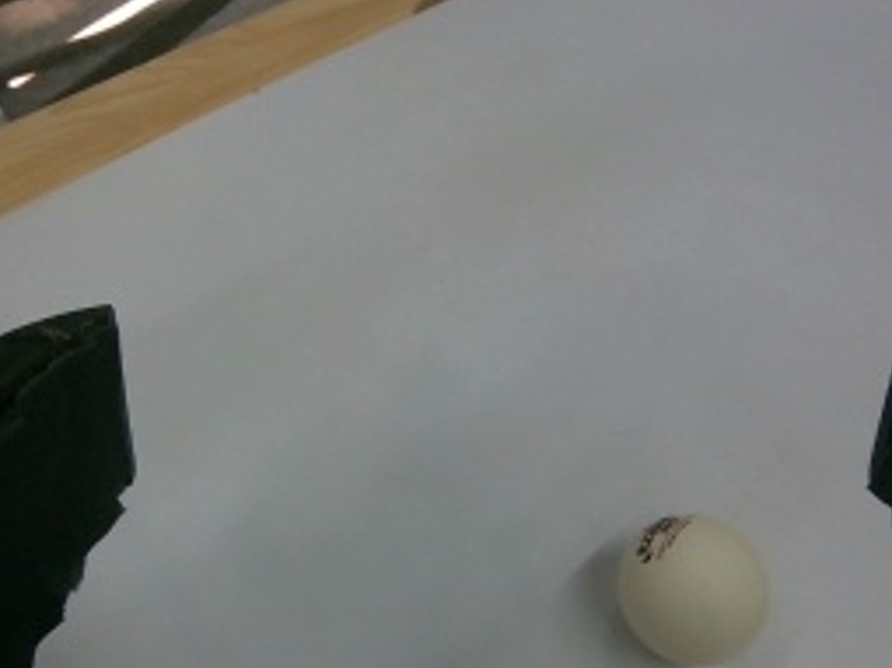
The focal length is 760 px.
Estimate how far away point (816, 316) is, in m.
0.30
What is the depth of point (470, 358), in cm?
28.7
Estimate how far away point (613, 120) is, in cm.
37.4
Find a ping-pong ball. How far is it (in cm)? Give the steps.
Pixel: (690, 582)
Endpoints: (620, 589), (767, 589)
Apparent span = 767 - 620 = 147 px
Real span: about 3.8 cm
Distance from the camera = focal length * real span / apparent span = 760 * 3.8 / 147 = 19.6 cm
